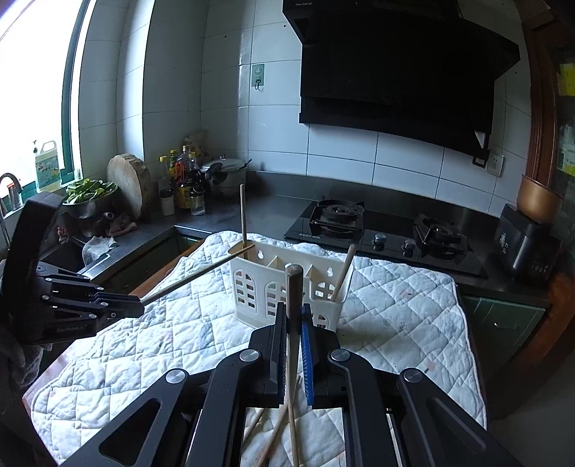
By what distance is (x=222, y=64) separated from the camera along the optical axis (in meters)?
1.056

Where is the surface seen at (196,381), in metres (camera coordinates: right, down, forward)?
(-0.029, 0.046, 0.060)

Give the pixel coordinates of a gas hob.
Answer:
[383, 232]

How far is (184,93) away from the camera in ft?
3.438

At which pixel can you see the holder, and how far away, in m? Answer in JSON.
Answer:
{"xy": [260, 279], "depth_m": 0.357}

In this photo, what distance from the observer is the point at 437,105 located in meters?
0.752

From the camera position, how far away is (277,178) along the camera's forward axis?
120.7 cm

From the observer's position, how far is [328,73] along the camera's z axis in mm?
854

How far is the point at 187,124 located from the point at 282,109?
0.534 metres

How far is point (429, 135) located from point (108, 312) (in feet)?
3.776

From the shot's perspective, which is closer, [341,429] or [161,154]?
[341,429]

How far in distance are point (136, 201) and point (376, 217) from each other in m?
1.040

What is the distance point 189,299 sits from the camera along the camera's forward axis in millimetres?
471

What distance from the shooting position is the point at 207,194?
44.44 inches

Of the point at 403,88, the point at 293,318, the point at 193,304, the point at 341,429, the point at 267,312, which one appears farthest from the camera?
the point at 403,88

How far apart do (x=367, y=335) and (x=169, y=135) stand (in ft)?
4.008

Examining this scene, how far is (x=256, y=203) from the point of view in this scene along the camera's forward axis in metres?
1.117

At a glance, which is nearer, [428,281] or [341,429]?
[341,429]

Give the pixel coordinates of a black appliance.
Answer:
[524,239]

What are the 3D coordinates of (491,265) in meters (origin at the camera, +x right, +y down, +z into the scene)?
(0.796, 0.105, 0.662)
